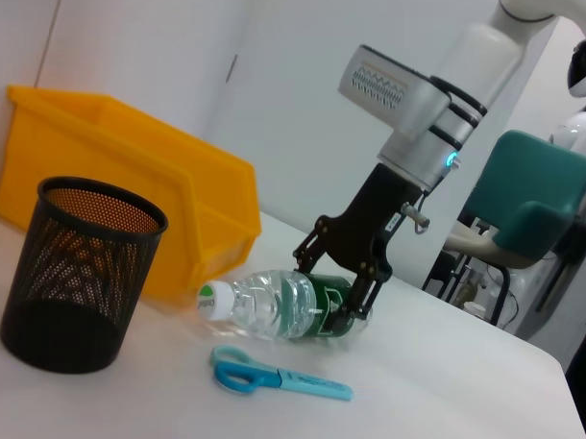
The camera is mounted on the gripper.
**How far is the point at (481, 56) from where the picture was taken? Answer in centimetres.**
47.3

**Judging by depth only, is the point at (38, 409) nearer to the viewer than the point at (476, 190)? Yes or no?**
yes

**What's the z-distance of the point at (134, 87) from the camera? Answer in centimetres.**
67.3

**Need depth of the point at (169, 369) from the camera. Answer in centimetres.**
42.0

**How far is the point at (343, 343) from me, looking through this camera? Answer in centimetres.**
57.6

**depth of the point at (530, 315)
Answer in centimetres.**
205.2

